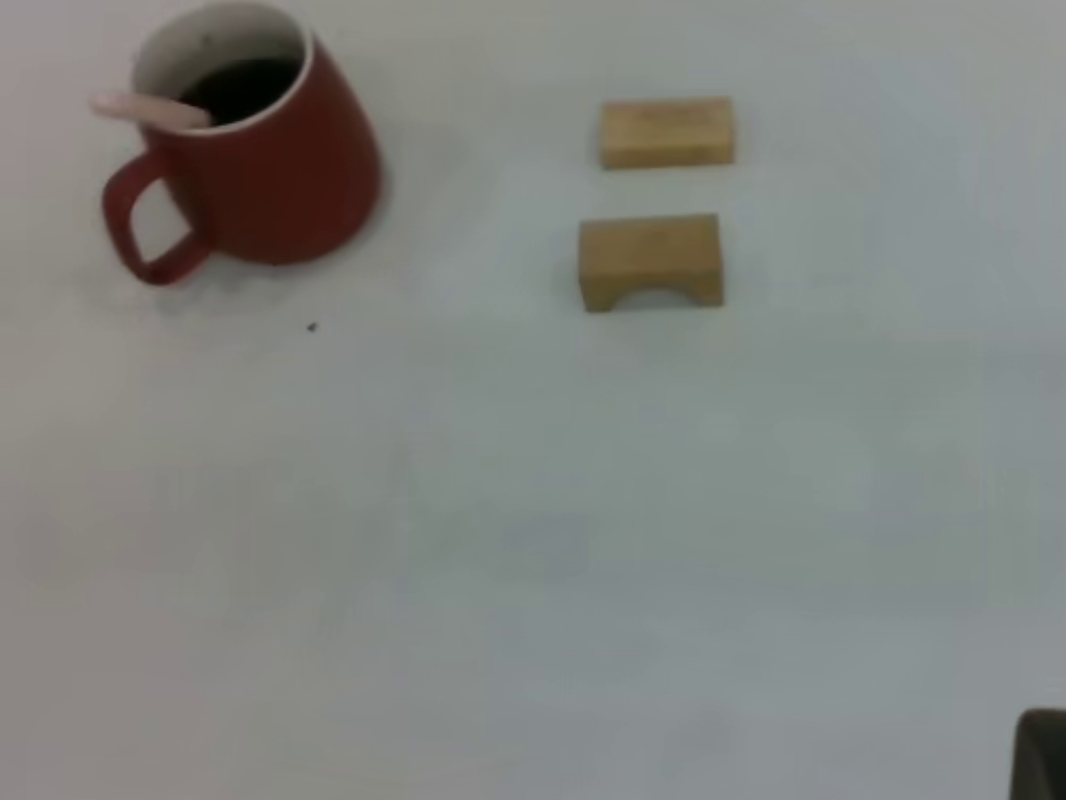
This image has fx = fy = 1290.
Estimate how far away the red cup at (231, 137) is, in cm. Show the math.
Actual size ≈ 9.7 cm
Edge pixels: (145, 151), (365, 116)
Size in pixels = √((365 - 145)² + (151 - 116)²) = 223 px
Distance = focal length · actual size / size in pixels = 1290 · 9.7 / 223 = 56.1 cm
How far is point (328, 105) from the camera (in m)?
0.562
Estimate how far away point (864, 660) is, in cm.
49.4
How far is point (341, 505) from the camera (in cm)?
54.1
